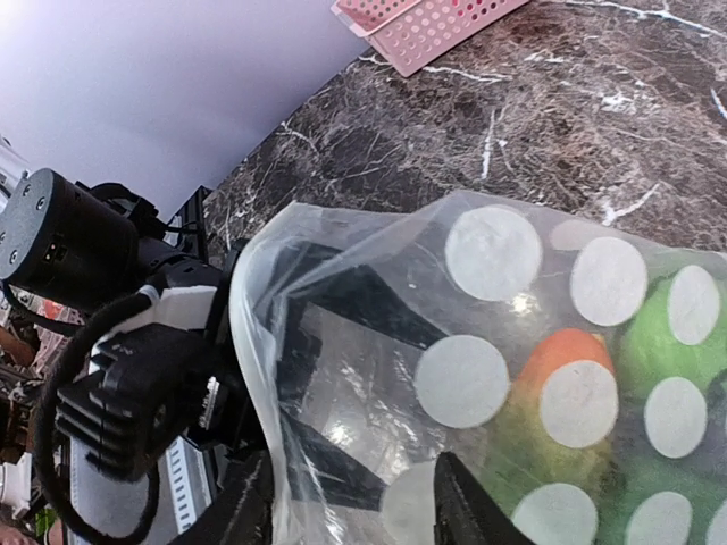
- How much do the fingers need to go left or right to get in line with the pink basket at pixel (410, 31), in m?
- 0.064 m right
- I want to point straight at the pink basket at pixel (410, 31). In my camera view, up or down?
- up
- Would moving the gripper 0.2 m in its pointing direction leave it still before the pink basket at pixel (410, 31)? Write 1 for yes and 0 for no.
- 1
